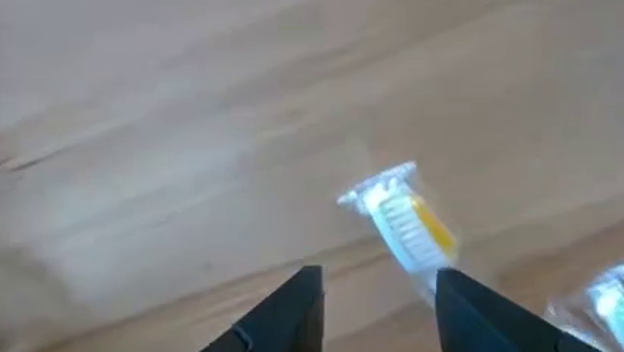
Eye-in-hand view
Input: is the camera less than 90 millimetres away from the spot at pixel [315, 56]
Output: no
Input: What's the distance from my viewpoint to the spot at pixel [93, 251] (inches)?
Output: Estimated at 6.7 inches.
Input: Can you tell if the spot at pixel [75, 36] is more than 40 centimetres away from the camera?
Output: no
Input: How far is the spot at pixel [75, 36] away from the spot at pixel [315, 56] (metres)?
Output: 0.076 metres or so.
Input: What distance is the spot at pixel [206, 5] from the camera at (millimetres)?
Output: Approximately 154 millimetres.
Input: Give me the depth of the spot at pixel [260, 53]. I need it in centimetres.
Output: It's roughly 15.4 centimetres from the lens.
